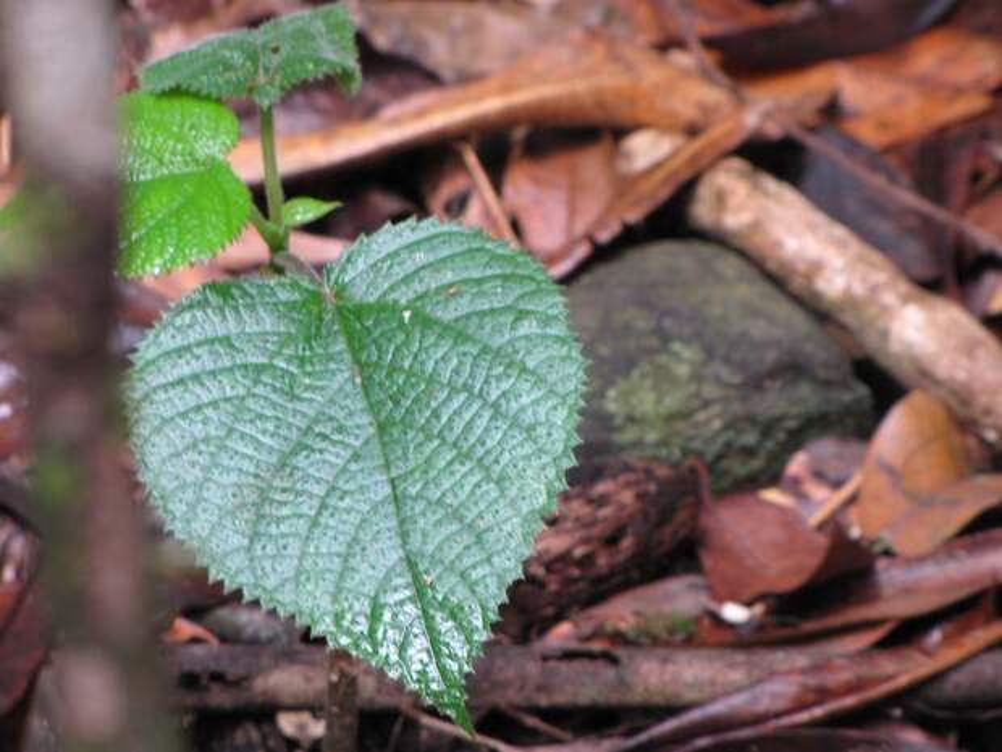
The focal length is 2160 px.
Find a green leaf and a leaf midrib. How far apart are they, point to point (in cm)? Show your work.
Green leaf: at (366, 439), depth ≈ 61.1 cm
Leaf midrib: at (388, 477), depth ≈ 60.6 cm
Gap in the image plane ≈ 1.3 cm
Depth gap = 61.1 − 60.6 = 0.5 cm
Straight-line distance = √(gap in the image plane² + depth gap²) = √(1.3² + 0.5²) = 1.4 cm
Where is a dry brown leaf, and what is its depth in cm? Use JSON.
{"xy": [517, 101], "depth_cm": 104.7}
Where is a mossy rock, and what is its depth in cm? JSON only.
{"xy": [705, 364], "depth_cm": 93.6}
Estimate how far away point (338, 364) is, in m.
0.623
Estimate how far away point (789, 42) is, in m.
1.164
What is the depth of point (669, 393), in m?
0.917
